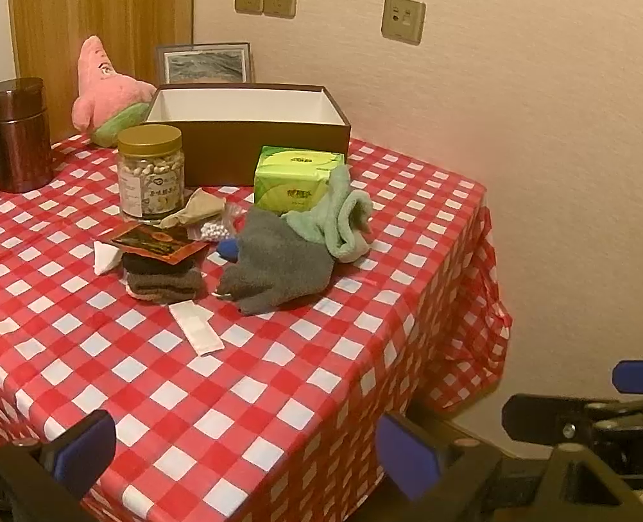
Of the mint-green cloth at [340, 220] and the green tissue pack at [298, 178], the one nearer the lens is the mint-green cloth.
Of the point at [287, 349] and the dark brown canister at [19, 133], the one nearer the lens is the point at [287, 349].
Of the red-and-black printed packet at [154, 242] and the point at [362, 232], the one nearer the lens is the red-and-black printed packet at [154, 242].
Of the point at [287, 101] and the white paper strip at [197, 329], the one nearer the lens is the white paper strip at [197, 329].
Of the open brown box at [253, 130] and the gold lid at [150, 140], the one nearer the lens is the gold lid.
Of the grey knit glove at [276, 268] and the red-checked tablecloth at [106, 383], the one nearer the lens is the red-checked tablecloth.
